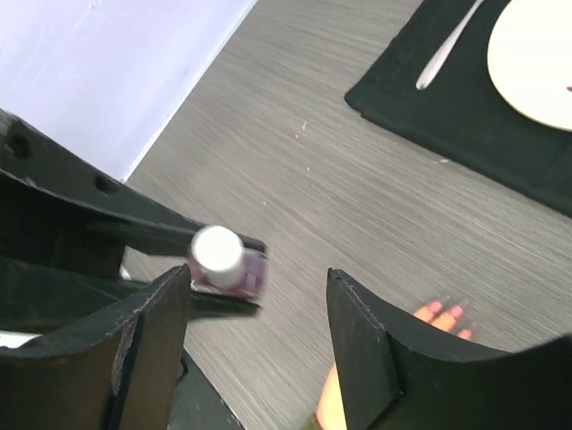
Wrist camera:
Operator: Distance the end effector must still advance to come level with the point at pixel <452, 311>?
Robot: ~8.8 cm.
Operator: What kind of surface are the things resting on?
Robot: A grey-brown wood-grain tabletop
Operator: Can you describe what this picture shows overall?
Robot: A dark gripper reaches in from the left holding a small pinkish object with a white round end, above a grey-brown wood-grain surface. At the upper right, a white plate and a utensil with a pale handle lie on a black mat. Two dark jaws fill the bottom edge, with an orange-yellow object with pinkish tips partly visible between and behind them.
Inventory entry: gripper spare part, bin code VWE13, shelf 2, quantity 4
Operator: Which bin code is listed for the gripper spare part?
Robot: The bin code listed is VWE13.
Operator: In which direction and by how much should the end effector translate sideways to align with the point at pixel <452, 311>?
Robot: Right by 17.8 cm.
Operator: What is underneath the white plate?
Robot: A black mat
